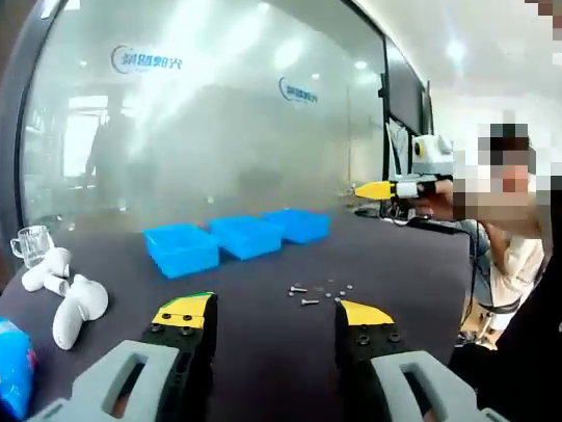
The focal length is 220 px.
which nearer the surface at x=193, y=110 vs the surface at x=252, y=205: The surface at x=193, y=110
sensor-to-surface at x=339, y=231 distance: 0.660 meters
the surface at x=309, y=394 z-depth: 0.141 meters
the surface at x=355, y=343 distance to camera: 0.067 meters
camera-to-surface at x=462, y=183 distance: 0.268 meters
range to the surface at x=286, y=168: 0.902 meters
point-to-point distance the surface at x=193, y=110–the surface at x=252, y=205: 0.403 meters
